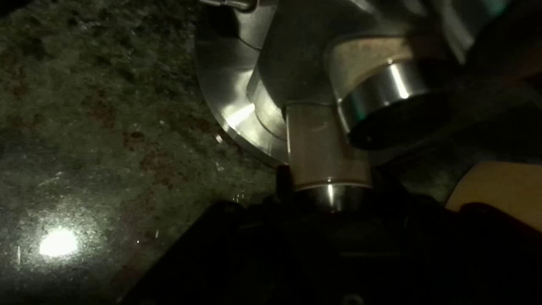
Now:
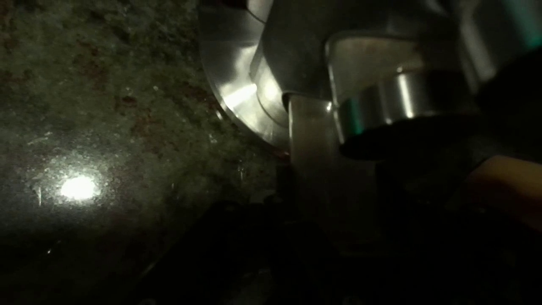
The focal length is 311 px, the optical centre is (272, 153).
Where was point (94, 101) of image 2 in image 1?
[103, 138]
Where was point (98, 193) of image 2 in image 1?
[111, 228]
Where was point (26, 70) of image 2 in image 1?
[36, 114]
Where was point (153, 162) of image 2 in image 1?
[164, 193]
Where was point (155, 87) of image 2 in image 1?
[161, 121]
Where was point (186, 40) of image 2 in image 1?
[188, 77]
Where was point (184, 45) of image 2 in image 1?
[186, 81]
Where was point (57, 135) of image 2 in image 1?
[68, 174]
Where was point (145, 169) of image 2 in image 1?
[156, 201]
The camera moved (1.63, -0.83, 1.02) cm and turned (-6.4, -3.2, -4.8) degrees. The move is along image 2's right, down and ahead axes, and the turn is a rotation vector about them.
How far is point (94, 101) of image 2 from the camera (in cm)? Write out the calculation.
Same point in image 1: (103, 138)
Lens distortion: small
Corrected for the turn = (103, 138) rotated by (6.4, 3.2, 4.8) degrees = (126, 91)
Shift in x = 126 − 94 = 32 px
Pixels from centre = 126 − 272 = -146 px
Depth = (focal length × move right − pixels from centre × move ahead) ÷ shift = (311 × 1.63 − (-146) × 1.02) ÷ 32 = (506.93 − (-148.92)) ÷ 32 = 655.85 ÷ 32 = 20.5 cm
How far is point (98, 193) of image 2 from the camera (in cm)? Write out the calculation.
Same point in image 1: (111, 228)
Lens distortion: small
Corrected for the turn = (111, 228) rotated by (6.4, 3.2, 4.8) degrees = (131, 178)
Shift in x = 131 − 98 = 33 px
Pixels from centre = 131 − 272 = -141 px
Depth = (focal length × move right − pixels from centre × move ahead) ÷ shift = (311 × 1.63 − (-141) × 1.02) ÷ 33 = (506.93 − (-143.82)) ÷ 33 = 650.75 ÷ 33 = 19.7 cm
